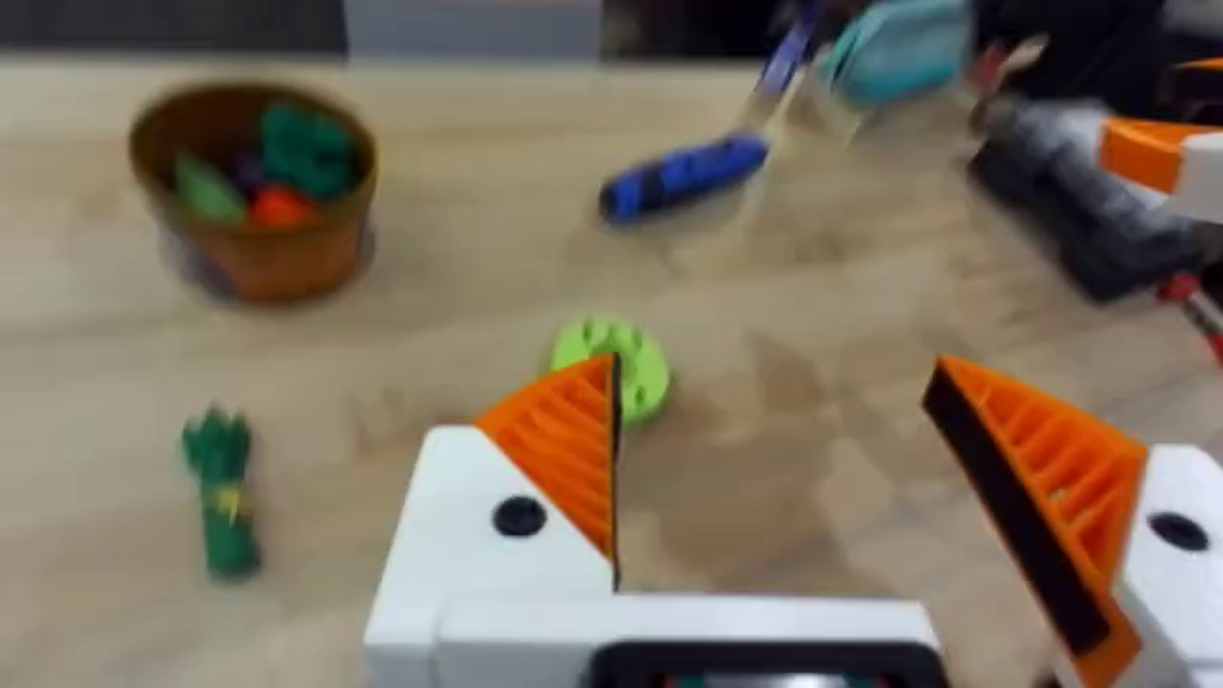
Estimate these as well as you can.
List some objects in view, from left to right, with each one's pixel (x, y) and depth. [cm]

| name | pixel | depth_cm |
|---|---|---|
| green toy asparagus | [216, 448] | 38.8 |
| brown bowl | [245, 262] | 42.1 |
| red toy vegetable | [272, 205] | 45.0 |
| green toy broccoli | [312, 153] | 45.2 |
| green ring | [644, 369] | 51.3 |
| blue marker | [683, 176] | 63.3 |
| blue marker | [780, 67] | 82.5 |
| teal pouch | [897, 48] | 75.4 |

